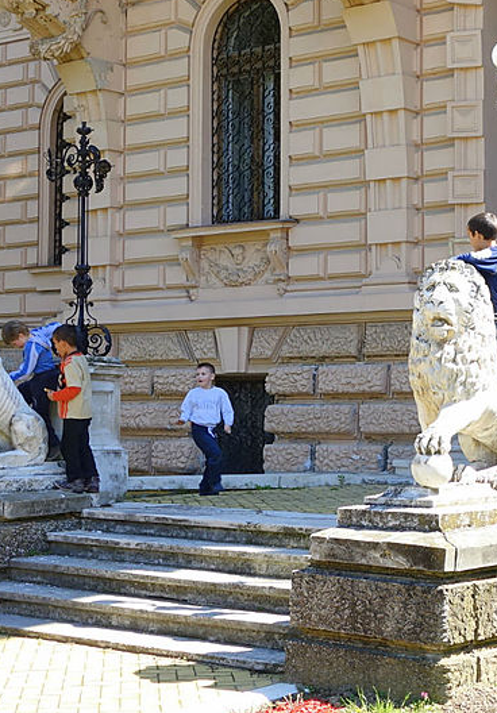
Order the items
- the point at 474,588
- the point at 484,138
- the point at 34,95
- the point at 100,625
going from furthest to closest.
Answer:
the point at 34,95 → the point at 484,138 → the point at 100,625 → the point at 474,588

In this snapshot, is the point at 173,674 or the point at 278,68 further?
the point at 278,68

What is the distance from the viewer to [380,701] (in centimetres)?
753

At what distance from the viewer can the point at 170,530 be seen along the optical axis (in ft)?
36.6

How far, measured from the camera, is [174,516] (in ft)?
36.7

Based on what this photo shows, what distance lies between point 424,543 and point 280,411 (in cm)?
956

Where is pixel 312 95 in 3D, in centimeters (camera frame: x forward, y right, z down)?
(1716, 79, -320)

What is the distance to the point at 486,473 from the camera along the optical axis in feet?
28.2

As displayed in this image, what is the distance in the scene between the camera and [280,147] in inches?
707

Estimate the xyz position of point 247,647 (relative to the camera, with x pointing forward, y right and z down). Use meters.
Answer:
(9.05, 0.00, 1.83)

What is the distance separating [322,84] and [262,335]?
3.19 meters

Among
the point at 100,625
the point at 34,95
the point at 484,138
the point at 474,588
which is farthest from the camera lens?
the point at 34,95

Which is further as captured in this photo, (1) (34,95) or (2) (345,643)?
(1) (34,95)

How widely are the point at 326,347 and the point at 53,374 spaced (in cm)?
471

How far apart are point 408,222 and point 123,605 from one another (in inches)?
296

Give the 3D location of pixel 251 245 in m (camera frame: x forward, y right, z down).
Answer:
(17.82, 0.04, -1.41)

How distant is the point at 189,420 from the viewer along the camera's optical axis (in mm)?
14473

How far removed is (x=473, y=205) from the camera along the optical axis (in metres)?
15.8

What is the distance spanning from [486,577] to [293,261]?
9.72 metres

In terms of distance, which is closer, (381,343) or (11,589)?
(11,589)

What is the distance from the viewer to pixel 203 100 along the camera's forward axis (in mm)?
18670

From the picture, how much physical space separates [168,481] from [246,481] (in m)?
0.89

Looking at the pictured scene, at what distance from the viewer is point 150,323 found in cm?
1872
